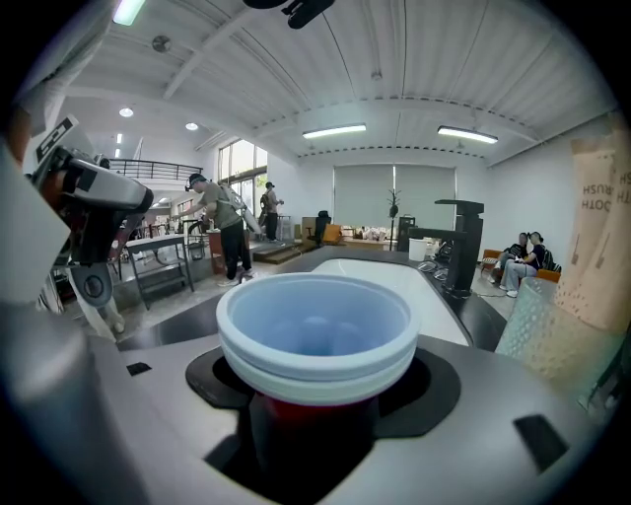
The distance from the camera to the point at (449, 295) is 0.228 metres.
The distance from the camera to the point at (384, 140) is 2.923 metres.
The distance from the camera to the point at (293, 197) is 4.711 metres.
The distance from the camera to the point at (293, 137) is 3.022 metres.
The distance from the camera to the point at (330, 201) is 4.331 metres.
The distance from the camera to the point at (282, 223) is 5.038 metres.
